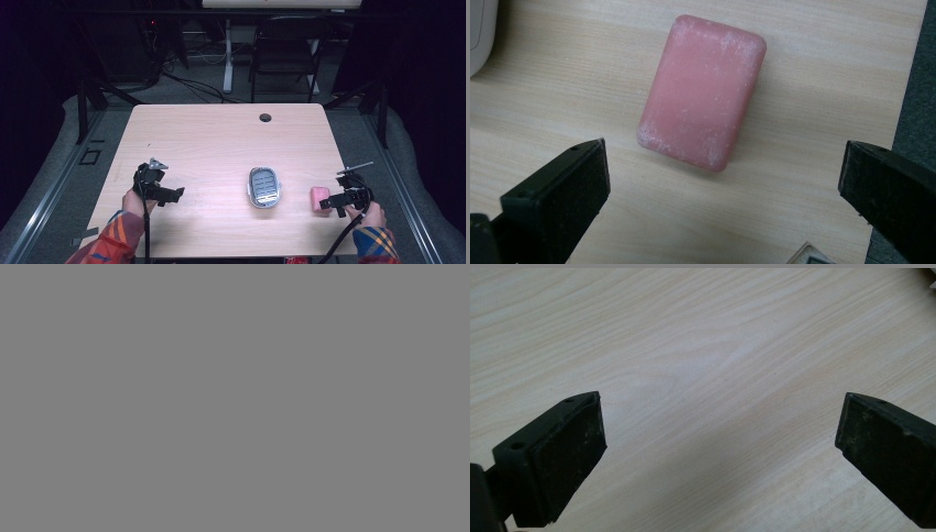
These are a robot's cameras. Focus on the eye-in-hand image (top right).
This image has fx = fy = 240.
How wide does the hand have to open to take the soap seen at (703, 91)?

5.2 centimetres

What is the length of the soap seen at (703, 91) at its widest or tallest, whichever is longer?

7.6 centimetres

